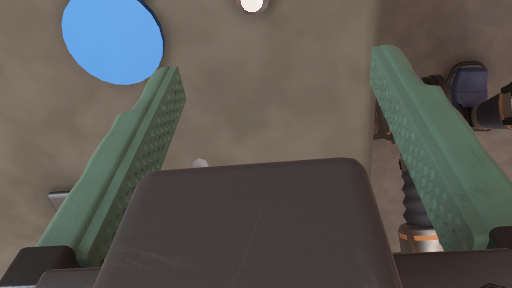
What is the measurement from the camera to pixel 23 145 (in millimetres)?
334

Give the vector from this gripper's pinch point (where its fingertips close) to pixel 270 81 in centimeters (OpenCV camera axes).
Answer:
(0.3, -1.7, 12.3)

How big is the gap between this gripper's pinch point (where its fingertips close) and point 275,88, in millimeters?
127

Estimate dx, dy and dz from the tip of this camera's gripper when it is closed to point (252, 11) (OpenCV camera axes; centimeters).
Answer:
(-1.0, -5.4, 7.8)

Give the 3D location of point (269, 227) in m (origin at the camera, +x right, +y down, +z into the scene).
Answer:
(0.001, 0.009, 0.042)

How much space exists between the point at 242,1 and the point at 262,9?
1.5 cm

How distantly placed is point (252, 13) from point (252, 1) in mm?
11

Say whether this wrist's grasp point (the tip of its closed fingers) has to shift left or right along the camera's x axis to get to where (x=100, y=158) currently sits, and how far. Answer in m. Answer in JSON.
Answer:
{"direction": "left", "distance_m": 0.054}

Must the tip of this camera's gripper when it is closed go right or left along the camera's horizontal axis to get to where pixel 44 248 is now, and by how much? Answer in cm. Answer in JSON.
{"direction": "left", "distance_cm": 5.4}

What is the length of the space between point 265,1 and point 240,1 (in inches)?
0.63

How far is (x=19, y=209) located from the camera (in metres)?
0.382

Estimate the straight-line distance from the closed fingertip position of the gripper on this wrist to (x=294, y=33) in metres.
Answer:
0.112

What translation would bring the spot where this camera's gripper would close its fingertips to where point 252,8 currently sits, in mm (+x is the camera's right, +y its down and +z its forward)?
(-10, -56, 77)

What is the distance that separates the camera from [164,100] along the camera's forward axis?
144 millimetres

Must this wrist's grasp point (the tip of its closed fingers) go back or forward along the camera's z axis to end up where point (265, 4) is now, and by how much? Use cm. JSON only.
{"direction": "forward", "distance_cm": 8.1}

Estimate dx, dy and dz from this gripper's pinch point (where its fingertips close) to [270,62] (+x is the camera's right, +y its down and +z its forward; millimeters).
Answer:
(3, -29, 114)

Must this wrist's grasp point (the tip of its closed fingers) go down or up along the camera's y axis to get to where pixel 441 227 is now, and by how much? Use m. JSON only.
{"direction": "down", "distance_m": 0.050}

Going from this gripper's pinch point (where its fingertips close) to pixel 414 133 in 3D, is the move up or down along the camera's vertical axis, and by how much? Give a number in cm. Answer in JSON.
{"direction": "down", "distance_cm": 2.7}

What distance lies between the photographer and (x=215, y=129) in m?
0.316

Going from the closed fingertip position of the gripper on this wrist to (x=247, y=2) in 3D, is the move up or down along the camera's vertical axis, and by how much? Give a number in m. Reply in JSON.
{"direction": "up", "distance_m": 0.059}
